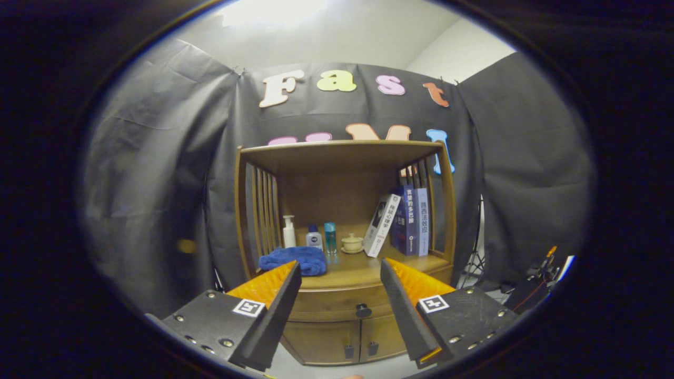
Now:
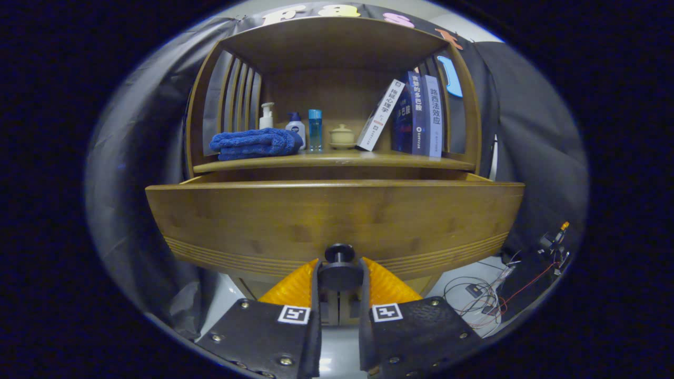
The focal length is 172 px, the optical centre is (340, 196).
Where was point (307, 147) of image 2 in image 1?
[324, 248]
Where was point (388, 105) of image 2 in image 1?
[388, 221]
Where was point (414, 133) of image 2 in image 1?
[407, 241]
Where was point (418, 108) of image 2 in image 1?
[410, 221]
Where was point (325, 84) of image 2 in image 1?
[332, 190]
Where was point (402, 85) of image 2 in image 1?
[398, 199]
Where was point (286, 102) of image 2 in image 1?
[301, 207]
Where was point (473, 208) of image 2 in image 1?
hidden
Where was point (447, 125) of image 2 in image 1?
[432, 231]
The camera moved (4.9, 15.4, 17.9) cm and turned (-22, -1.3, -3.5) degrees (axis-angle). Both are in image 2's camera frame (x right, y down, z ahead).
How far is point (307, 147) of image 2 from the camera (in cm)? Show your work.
In image 1: (324, 248)
Lens distortion: too large to triangulate
Depth by eye ≈ 53.5 cm
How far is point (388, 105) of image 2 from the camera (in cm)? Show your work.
In image 1: (388, 221)
Lens distortion: too large to triangulate
Depth by eye ≈ 37.8 cm
